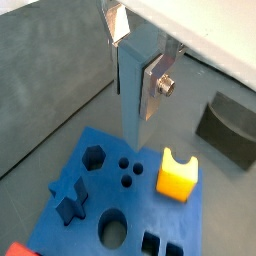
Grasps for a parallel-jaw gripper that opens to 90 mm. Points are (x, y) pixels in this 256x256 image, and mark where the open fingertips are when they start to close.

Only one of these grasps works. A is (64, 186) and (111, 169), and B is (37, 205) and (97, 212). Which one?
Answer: B

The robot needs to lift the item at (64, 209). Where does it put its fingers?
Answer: [[49, 216], [89, 178]]

